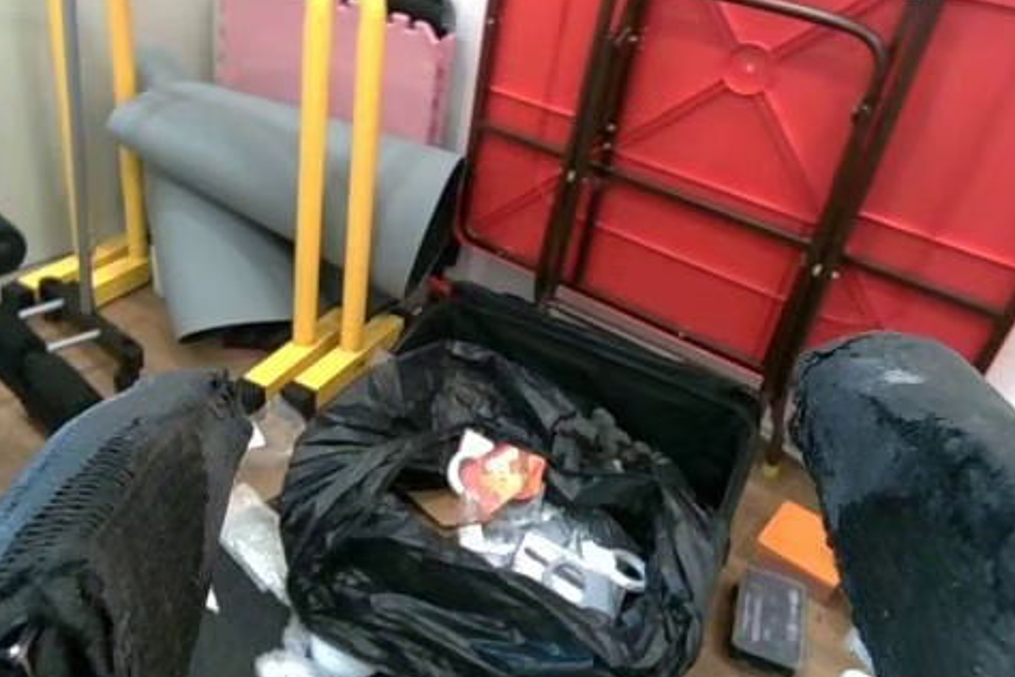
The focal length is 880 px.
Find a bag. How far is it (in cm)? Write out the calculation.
Position in the image: (382, 583)
Edges: (305, 436), (714, 584)
Size in the image = sqrt((714 - 305)**2 + (584 - 436)**2) = 435 px
Real size ~ 50.4 cm
Depth = focal length * real size / size in the image = 880 * 50.4 / 435 = 102.0 cm
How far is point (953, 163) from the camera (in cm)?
111.0
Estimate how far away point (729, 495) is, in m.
1.029
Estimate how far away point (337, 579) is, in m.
1.051
